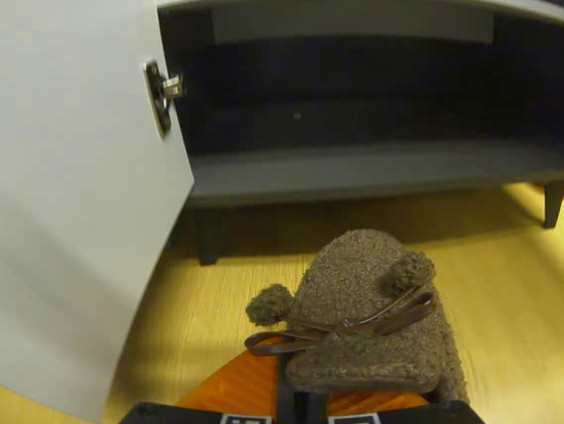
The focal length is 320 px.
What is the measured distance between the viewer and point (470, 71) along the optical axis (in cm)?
42.4

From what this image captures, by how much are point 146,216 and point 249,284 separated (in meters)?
0.180

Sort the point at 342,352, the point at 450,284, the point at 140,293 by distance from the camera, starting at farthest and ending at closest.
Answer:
the point at 450,284 → the point at 140,293 → the point at 342,352

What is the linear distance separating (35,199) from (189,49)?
0.309 meters

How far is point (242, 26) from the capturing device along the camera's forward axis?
1.317ft

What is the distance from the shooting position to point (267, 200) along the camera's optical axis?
0.968ft

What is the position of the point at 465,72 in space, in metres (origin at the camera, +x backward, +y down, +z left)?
(-0.427, -0.264, -0.313)

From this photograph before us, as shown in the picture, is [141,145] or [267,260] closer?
[141,145]

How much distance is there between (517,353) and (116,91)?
1.320 feet

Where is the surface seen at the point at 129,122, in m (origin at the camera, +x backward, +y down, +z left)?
(-0.178, -0.062, 0.098)

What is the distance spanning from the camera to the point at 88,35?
0.394 feet

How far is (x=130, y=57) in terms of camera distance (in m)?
0.167

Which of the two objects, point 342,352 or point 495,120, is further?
point 495,120

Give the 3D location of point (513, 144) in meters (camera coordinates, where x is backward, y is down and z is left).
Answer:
(-0.310, -0.089, -0.289)

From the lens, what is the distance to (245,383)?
10.1 cm

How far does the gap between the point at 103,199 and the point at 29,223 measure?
2.27 inches

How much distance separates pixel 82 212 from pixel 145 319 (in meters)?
0.228

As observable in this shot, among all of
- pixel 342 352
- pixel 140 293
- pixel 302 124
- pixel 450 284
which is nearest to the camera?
pixel 342 352

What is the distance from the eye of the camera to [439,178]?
0.277 metres

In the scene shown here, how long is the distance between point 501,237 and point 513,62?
12.25 inches

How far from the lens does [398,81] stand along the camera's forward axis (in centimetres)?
44.8

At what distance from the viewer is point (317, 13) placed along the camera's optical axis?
0.385 metres

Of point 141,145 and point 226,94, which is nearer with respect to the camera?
point 141,145
